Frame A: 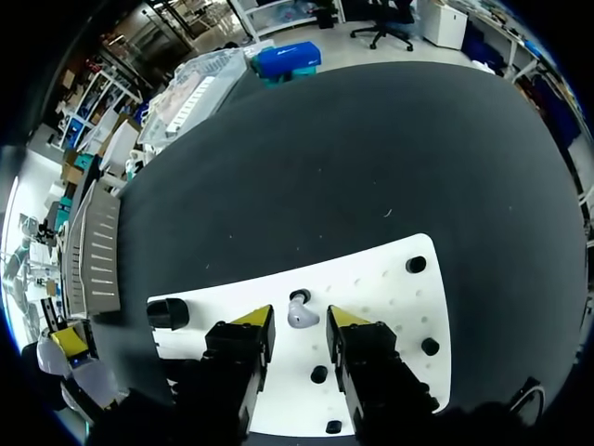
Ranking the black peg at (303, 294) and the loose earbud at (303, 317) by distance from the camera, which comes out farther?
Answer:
It's the black peg.
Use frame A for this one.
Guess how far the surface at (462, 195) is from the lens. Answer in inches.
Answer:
It's 4.8 in away.
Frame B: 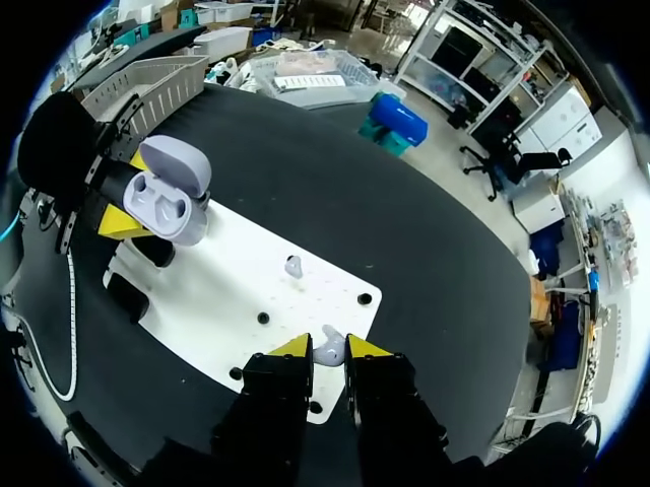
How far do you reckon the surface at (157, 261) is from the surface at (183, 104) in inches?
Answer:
12.6 in or so.
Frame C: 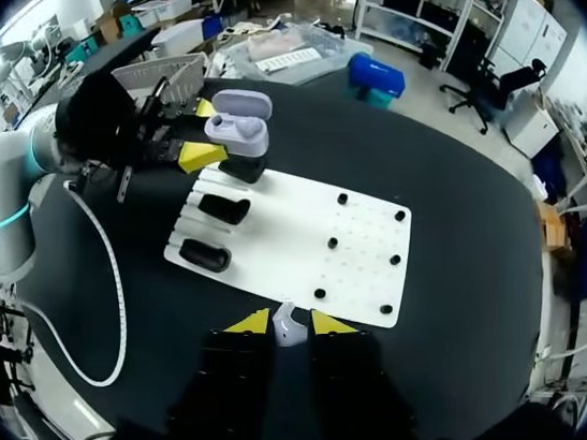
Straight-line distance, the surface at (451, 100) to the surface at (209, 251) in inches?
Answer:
About 101.4 in apart.
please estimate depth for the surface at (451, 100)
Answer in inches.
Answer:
Roughly 65.8 in from the viewpoint.
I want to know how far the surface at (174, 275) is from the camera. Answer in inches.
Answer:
Roughly 10.0 in from the viewpoint.
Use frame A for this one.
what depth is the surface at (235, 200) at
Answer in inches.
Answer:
About 6.9 in from the camera.
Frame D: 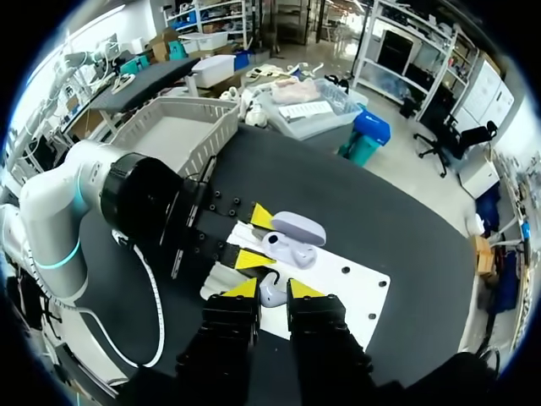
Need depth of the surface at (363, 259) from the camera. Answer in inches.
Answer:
Estimated at 11.4 in.
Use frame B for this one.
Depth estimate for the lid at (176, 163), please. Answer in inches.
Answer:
The camera is 2.6 in from the lid at (176, 163).
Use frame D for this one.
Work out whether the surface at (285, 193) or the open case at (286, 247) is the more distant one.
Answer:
The surface at (285, 193) is deeper.
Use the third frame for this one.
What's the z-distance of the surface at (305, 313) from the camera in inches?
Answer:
About 9.4 in.
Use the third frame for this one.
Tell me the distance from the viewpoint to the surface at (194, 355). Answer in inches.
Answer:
The depth is 8.4 in.
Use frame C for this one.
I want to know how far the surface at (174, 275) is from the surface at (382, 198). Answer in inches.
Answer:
Around 11.7 in, point to point.
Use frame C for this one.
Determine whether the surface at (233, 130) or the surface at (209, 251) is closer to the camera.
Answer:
The surface at (233, 130) is closest.
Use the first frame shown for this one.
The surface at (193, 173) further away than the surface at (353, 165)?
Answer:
Yes.
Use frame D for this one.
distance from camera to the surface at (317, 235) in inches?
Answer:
Somewhere near 5.4 in.
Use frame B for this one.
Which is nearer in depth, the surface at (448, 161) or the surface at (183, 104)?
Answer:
The surface at (183, 104), by the look of it.
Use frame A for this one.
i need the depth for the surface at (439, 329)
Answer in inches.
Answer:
Approximately 4.0 in.
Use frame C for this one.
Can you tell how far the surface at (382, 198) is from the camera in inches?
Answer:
Approximately 11.8 in.
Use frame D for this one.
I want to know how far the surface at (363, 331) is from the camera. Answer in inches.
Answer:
8.8 in or so.
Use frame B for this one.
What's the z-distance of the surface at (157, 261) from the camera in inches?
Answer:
It's roughly 6.1 in from the lens.
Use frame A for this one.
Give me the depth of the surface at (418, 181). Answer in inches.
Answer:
Maybe 5.3 in.
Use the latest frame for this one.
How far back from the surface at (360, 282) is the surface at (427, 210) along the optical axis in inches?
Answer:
The gap is 3.0 in.
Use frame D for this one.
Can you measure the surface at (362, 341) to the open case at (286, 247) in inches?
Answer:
approx 9.5 in
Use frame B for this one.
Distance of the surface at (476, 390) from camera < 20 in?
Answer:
Yes.
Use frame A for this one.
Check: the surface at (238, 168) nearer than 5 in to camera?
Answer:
No.
